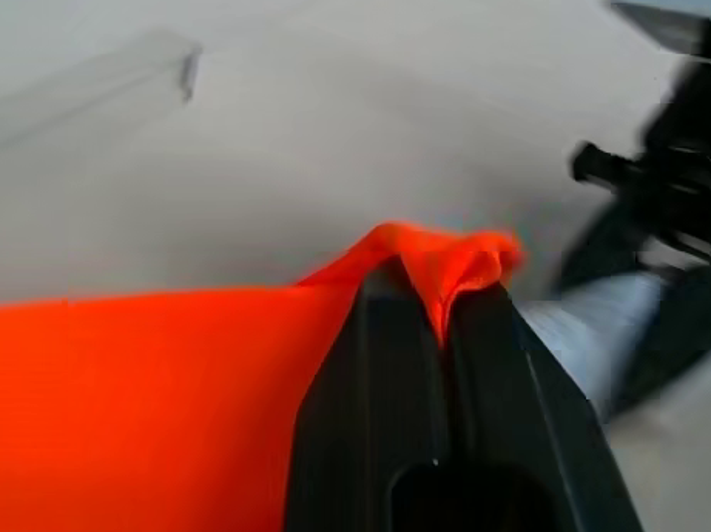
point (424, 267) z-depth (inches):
3.1
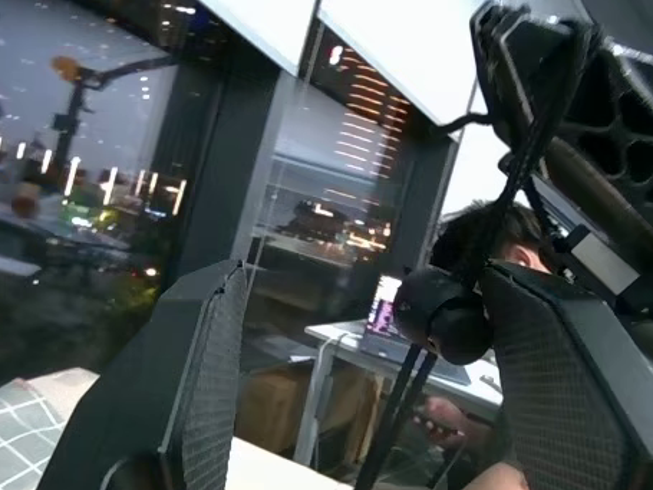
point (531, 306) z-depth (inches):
3.4
